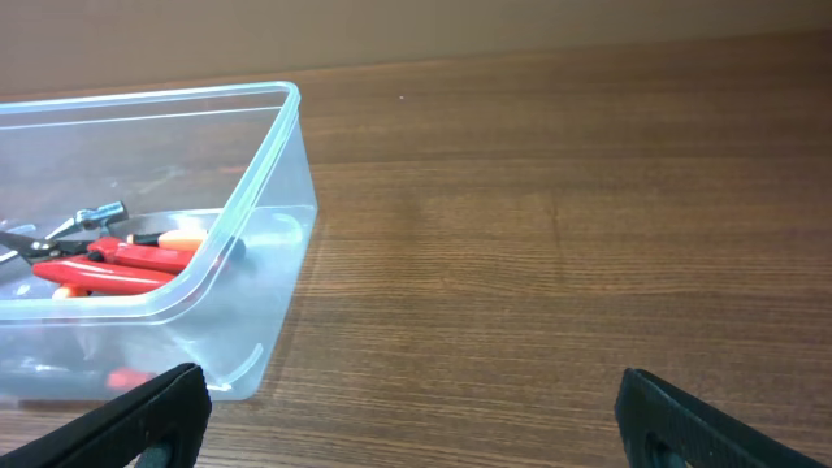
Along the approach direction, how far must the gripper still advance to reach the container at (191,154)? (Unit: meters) 0.238 m forward.
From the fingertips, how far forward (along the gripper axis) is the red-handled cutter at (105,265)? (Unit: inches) Close to 6.0 in.
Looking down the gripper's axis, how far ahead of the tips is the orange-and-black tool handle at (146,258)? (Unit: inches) 6.8 in forward.
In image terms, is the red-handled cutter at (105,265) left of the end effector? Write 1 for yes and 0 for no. 1
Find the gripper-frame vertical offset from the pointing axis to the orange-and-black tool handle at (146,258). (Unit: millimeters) The TCP, moving up or down in the tool frame to center on the orange-and-black tool handle at (146,258), needs to go 59 mm down.
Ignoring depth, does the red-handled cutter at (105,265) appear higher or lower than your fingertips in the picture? The red-handled cutter at (105,265) is higher in the picture.
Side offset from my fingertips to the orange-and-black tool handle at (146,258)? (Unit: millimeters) 177 mm to the left, more or less.
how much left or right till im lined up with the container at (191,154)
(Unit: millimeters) For the container at (191,154): 167 mm to the left.
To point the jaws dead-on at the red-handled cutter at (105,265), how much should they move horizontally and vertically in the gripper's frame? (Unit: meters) The in-plane displacement from the gripper axis to the red-handled cutter at (105,265) amounts to 0.190 m to the left and 0.054 m down.
